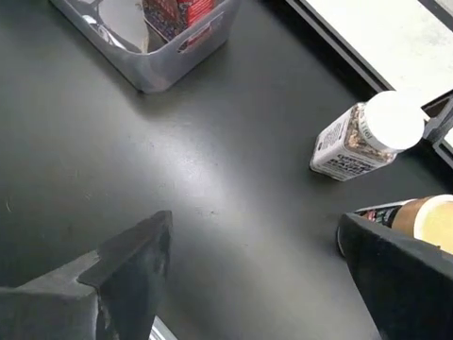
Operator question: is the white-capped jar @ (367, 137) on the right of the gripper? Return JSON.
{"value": true}
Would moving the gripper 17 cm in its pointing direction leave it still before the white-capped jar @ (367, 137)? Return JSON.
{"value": false}
